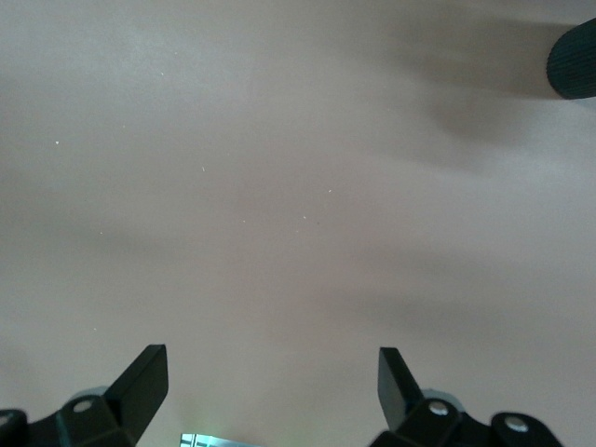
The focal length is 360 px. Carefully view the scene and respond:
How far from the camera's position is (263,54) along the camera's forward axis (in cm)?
49.8

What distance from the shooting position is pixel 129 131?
0.526 m

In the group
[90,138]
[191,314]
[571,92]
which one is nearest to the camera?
[571,92]

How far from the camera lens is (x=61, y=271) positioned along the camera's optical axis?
1.899ft

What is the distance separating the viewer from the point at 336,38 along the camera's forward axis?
19.38 inches

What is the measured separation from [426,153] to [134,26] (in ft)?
1.467

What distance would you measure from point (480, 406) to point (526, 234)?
314mm

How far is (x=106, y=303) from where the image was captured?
23.24 inches

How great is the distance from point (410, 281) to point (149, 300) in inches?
16.68

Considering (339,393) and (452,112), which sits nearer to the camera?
(452,112)

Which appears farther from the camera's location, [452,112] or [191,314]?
[191,314]

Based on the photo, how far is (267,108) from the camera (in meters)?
0.515

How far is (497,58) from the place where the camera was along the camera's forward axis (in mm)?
495

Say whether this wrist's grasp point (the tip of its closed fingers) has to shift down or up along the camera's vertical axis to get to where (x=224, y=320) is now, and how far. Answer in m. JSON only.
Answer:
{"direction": "down", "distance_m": 0.099}

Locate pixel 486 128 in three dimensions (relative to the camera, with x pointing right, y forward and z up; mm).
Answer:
(269, 516, 140)

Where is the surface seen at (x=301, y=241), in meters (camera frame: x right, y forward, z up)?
(0.001, 0.561, -0.026)

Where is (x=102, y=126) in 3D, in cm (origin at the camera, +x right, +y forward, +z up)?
(-28.9, 52.4, 14.5)

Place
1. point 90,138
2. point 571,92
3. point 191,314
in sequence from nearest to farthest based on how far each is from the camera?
1. point 571,92
2. point 90,138
3. point 191,314

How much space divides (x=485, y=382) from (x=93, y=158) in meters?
0.732

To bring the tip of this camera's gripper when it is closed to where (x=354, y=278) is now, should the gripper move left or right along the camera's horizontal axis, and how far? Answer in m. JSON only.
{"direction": "right", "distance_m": 0.097}

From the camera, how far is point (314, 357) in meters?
0.608

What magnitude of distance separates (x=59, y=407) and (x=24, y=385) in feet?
0.232

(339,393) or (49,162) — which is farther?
(339,393)

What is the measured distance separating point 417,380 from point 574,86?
495 mm

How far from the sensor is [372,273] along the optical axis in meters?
0.571

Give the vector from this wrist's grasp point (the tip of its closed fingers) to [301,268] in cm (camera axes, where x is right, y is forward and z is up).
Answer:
(1.2, 40.7, -0.9)

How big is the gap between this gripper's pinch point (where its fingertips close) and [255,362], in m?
0.485
